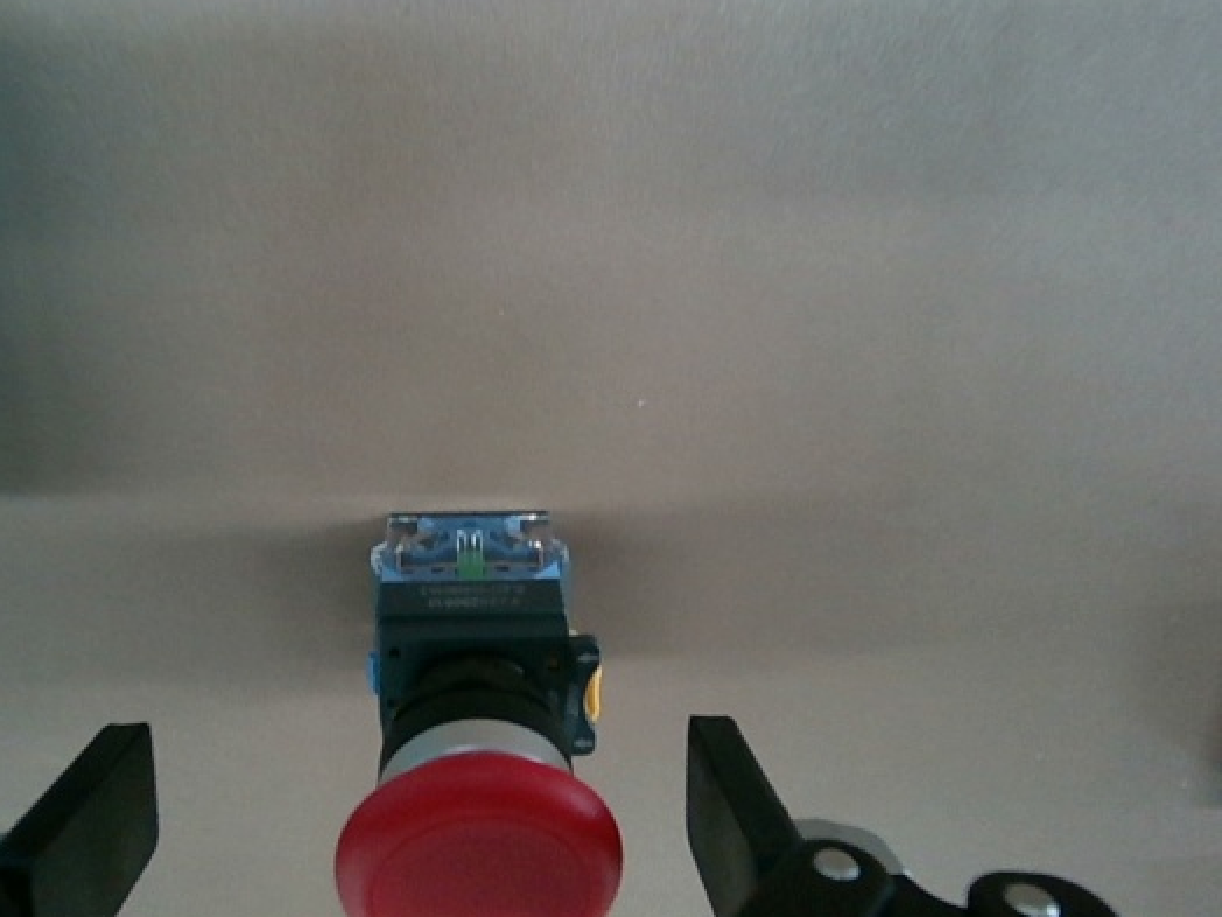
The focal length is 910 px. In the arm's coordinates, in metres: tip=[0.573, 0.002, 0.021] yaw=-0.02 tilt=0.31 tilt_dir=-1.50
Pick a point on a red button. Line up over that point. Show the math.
Red button: at (476, 848)
Spot straight below the gripper: (426, 741)
Error right in the picture: about 0.009 m
Error up in the picture: about 0.015 m, ignoring height (the point only appears below the landing spot because of the viewpoint)
Picture right, in the arm's axes = (cos(yaw), sin(yaw)) = (cos(-0.02), sin(-0.02)) = (1.000, -0.020)
Picture up, in the arm's axes = (-sin(yaw), cos(yaw)) = (0.020, 1.000)
Move = error right * picture right + error up * picture up = 0.009 * (1.000, -0.020) + 0.015 * (0.020, 1.000) = (0.009, 0.015) m
Goal = tip + move = (0.573, 0.002) + (0.009, 0.015) = (0.582, 0.017) m
Length of the move = sqrt(0.009^2 + 0.015^2) = 0.017 m
Lined up to begin with (within 0.02 m)? 0.017 < 0.02, so yes
